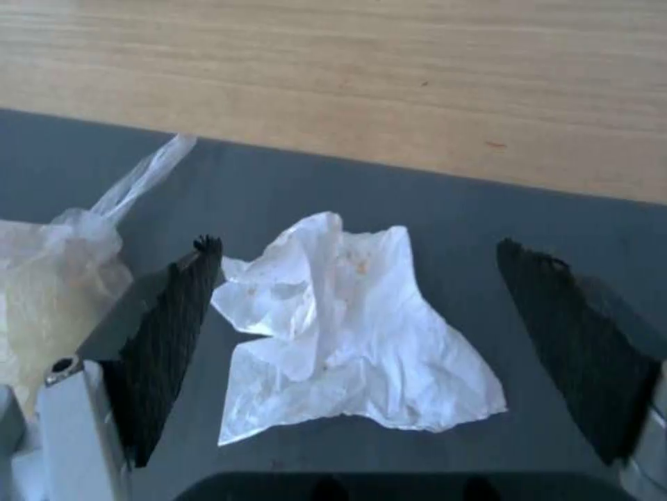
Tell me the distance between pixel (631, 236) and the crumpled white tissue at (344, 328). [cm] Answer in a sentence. Between pixel (631, 236) and the crumpled white tissue at (344, 328), the distance is 16.4cm.
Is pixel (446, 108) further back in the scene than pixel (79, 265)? Yes
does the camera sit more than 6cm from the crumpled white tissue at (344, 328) Yes
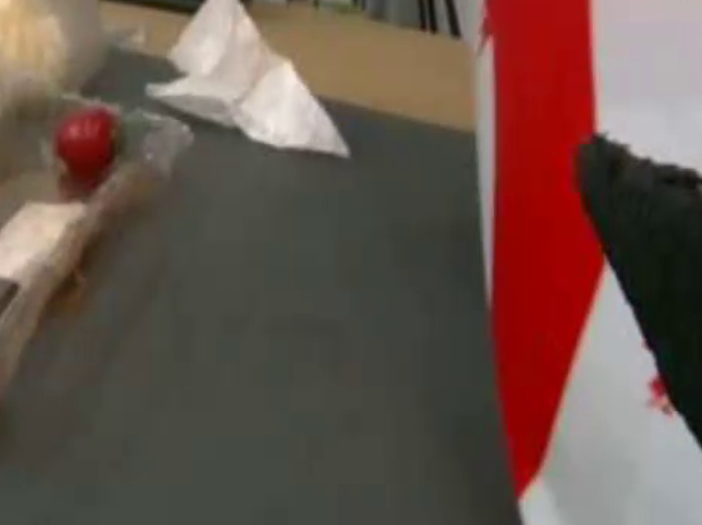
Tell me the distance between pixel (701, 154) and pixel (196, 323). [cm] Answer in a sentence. Between pixel (701, 154) and pixel (196, 323), the distance is 18.7cm.
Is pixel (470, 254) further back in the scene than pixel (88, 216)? Yes
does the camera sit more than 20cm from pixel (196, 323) Yes
